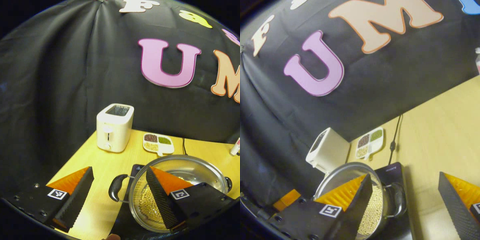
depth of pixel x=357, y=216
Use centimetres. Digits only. 8.5
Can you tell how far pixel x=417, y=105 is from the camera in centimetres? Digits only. 55.9
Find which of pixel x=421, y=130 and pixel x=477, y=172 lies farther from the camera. pixel x=421, y=130
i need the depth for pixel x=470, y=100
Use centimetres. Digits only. 34.4
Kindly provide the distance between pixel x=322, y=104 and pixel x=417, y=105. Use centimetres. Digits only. 46.0
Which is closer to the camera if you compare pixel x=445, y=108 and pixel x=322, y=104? pixel x=445, y=108
